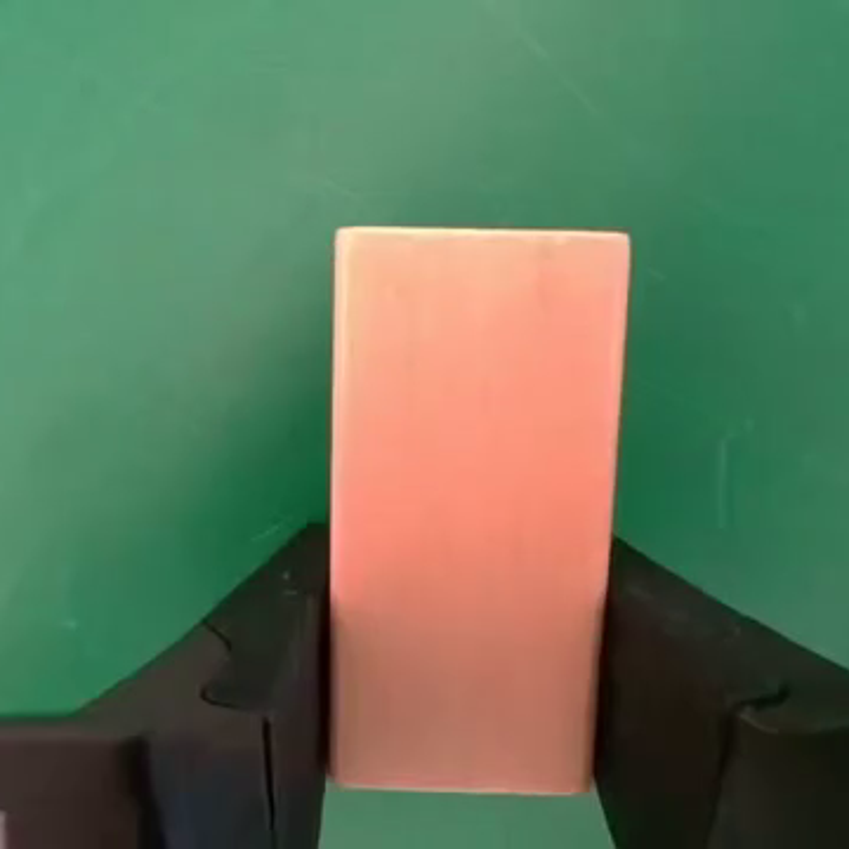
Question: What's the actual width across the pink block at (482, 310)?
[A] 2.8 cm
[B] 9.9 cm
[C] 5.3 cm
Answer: A

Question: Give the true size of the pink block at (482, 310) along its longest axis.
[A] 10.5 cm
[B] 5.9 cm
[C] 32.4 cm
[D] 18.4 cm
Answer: B

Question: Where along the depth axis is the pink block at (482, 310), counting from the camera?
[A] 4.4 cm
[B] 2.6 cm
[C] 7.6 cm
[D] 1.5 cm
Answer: C

